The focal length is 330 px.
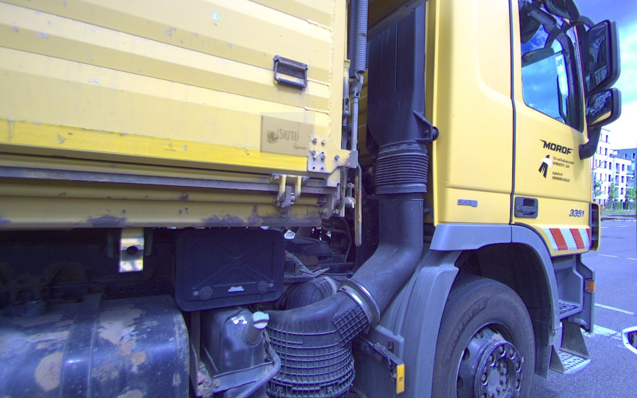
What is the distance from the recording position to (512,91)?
1.75 m

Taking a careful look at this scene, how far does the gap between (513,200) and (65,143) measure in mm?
2122

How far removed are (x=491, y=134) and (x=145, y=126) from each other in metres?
1.54

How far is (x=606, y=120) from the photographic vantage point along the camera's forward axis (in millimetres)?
2148

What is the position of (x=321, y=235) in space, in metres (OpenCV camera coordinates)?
(0.01, 0.31, 3.06)

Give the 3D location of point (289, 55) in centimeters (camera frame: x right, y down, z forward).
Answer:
(-11, -49, 114)

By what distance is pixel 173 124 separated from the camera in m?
1.28

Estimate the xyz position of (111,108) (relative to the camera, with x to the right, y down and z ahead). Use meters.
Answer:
(-0.74, -0.31, 1.15)

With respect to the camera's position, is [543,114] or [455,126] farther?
[543,114]

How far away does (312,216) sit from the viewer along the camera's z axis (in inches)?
116

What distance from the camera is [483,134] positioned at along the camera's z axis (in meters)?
1.59

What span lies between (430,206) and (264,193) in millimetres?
915

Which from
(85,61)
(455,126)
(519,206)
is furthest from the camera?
(519,206)

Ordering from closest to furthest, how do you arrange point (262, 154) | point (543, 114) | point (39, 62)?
point (39, 62) → point (262, 154) → point (543, 114)

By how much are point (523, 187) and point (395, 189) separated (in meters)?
0.84

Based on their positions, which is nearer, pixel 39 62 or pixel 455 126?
pixel 39 62

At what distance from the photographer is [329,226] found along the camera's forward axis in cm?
268

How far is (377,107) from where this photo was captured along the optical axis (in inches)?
71.0

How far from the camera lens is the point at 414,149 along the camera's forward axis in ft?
5.55

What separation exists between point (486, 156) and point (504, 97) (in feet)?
1.70

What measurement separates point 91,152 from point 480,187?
1764 mm

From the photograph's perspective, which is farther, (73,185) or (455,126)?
(455,126)

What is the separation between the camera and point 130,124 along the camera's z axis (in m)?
1.19
